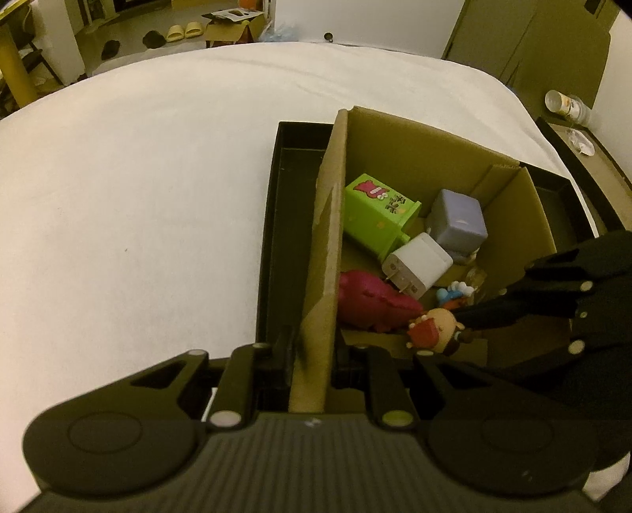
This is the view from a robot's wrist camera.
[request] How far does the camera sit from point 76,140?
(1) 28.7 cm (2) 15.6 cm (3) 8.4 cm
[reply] (1) 28.7 cm
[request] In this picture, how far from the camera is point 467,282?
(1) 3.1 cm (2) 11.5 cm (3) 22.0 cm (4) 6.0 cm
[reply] (3) 22.0 cm
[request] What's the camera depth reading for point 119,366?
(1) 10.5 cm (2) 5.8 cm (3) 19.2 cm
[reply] (3) 19.2 cm
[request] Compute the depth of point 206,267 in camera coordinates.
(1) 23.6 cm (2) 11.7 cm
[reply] (1) 23.6 cm
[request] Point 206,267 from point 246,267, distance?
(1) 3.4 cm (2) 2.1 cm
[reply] (1) 3.4 cm
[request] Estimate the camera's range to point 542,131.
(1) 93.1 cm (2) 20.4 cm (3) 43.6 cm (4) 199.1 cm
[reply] (3) 43.6 cm
